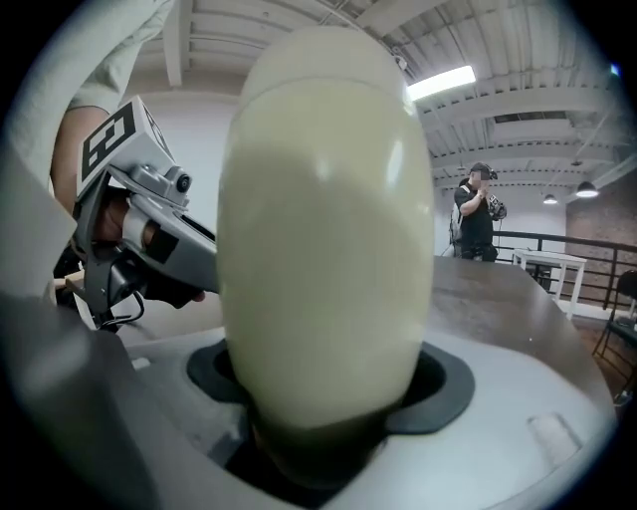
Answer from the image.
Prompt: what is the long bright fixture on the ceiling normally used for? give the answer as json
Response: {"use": "lighting the room"}

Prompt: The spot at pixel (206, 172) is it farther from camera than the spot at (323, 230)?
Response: Yes.

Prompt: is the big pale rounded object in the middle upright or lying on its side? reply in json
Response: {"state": "upright"}

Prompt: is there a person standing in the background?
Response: yes, there is

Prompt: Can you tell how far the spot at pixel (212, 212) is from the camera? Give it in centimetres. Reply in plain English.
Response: About 129.4 cm.

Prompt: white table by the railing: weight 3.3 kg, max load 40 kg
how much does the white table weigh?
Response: 3.3 kg

